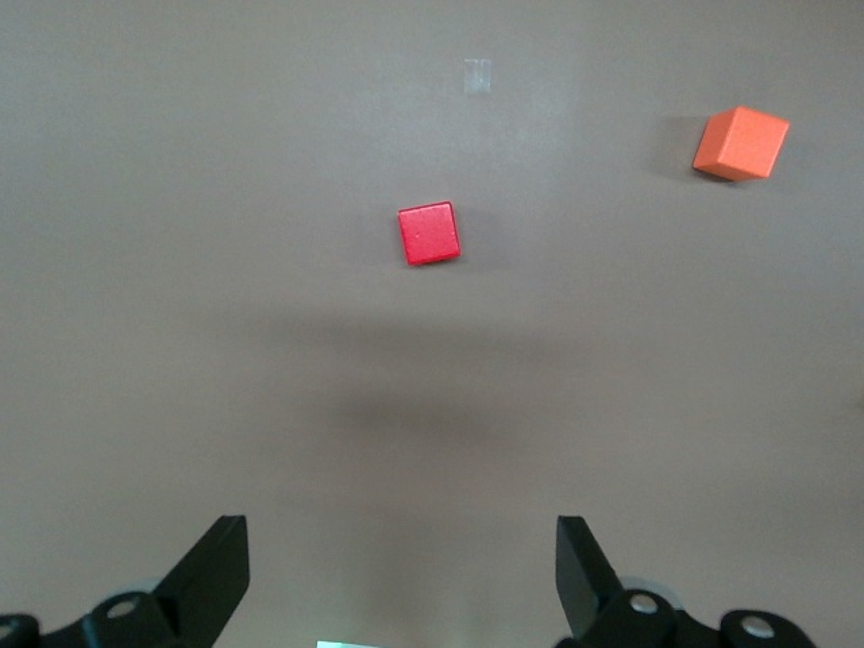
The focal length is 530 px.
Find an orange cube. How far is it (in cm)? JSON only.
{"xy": [743, 141], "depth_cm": 45.1}
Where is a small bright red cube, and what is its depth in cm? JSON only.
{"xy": [429, 236], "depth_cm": 46.9}
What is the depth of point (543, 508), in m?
0.582
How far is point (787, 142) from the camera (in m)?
0.496
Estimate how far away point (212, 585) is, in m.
0.127
